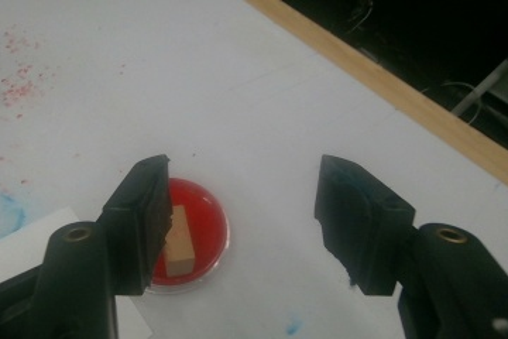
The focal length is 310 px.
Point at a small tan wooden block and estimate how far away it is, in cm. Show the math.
Location: (179, 253)
Edges: (179, 206), (179, 274)
Apparent size = 274 - 206 = 68 px
Physical size ≈ 3.9 cm
Distance = focal length × physical size / apparent size = 310 × 3.9 / 68 = 17.8 cm
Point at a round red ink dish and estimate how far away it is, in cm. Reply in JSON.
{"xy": [206, 218], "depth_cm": 21.2}
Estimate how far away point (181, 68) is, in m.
0.33
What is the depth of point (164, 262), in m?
0.19
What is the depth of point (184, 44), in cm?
35.6
